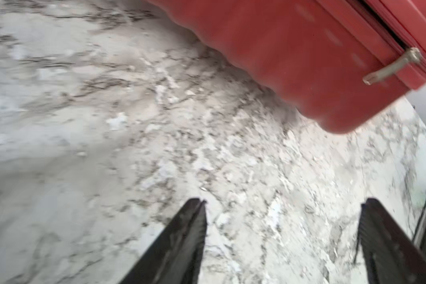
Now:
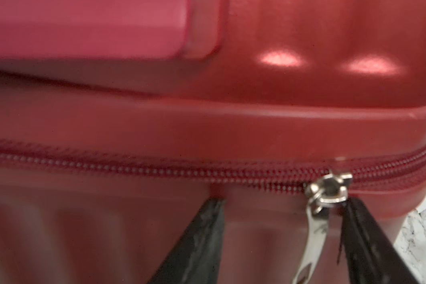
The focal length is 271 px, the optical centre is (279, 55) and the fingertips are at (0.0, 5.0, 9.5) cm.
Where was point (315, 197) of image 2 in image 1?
[410, 52]
